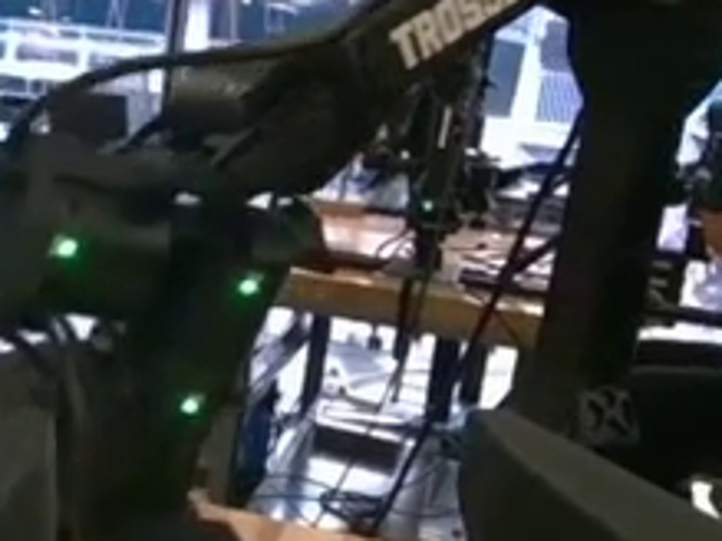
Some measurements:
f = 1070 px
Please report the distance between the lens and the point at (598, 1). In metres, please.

~0.54 meters

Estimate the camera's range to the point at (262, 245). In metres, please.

~0.43 meters

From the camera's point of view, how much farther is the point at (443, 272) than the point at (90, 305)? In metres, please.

~1.52 meters

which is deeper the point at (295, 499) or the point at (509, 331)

The point at (295, 499)

